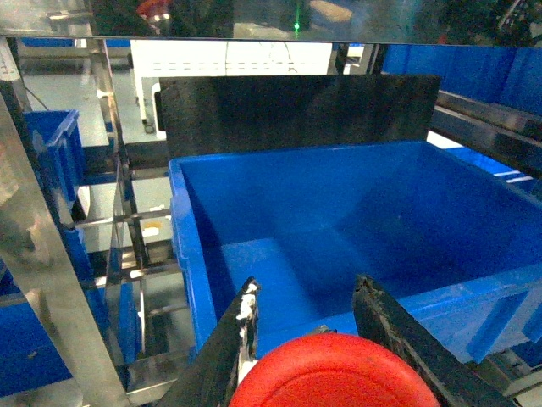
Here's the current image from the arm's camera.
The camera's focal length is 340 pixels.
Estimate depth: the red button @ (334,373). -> About 6.1 centimeters
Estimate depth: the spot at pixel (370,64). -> About 97.8 centimeters
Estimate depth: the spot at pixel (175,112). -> About 48.2 centimeters
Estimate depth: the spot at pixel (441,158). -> About 60.2 centimeters
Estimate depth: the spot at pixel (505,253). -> About 50.4 centimeters
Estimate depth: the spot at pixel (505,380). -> About 78.3 centimeters
